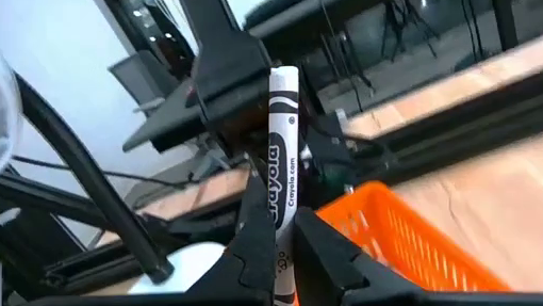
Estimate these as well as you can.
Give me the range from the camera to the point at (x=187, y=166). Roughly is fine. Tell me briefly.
The point at (x=187, y=166) sits 317 centimetres from the camera.
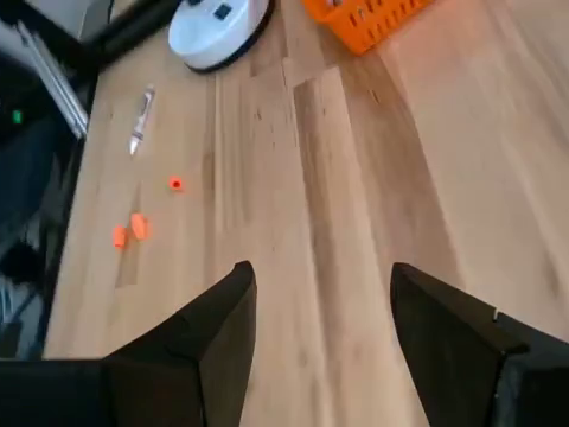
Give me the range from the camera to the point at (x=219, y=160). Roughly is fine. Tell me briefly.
The point at (x=219, y=160) sits 35 centimetres from the camera.
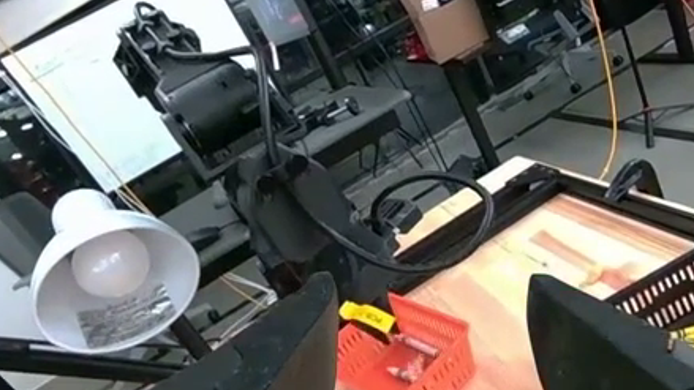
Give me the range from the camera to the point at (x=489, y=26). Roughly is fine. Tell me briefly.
The point at (x=489, y=26) sits 226 centimetres from the camera.
